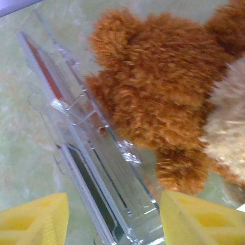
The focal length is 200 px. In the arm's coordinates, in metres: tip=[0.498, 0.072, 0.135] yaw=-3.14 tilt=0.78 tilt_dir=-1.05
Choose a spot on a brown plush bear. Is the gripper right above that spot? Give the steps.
Brown plush bear: pixel (165, 87)
Spot straight below the gripper: (155, 186)
Error right in the picture ≈ 0.021 m
Error up in the picture ≈ 0.064 m
Picture right, in the arm's axes = (cos(yaw), sin(yaw)) = (cos(-3.14), sin(-3.14)) = (-1.000, -0.002)
Picture up, in the arm's axes = (-sin(yaw), cos(yaw)) = (0.002, -1.000)
Move = error right × picture right + error up × picture up = 0.021 × (-1.000, -0.002) + 0.064 × (0.002, -1.000) = (-0.021, -0.064) m
New position = tip + move = (0.498, 0.072) + (-0.021, -0.064) = (0.477, 0.008) m
Distance to move = √((-0.021)² + (-0.064)²) = 0.067 m
Lined up (within 0.02 m)? 0.067 ≥ 0.02, so no
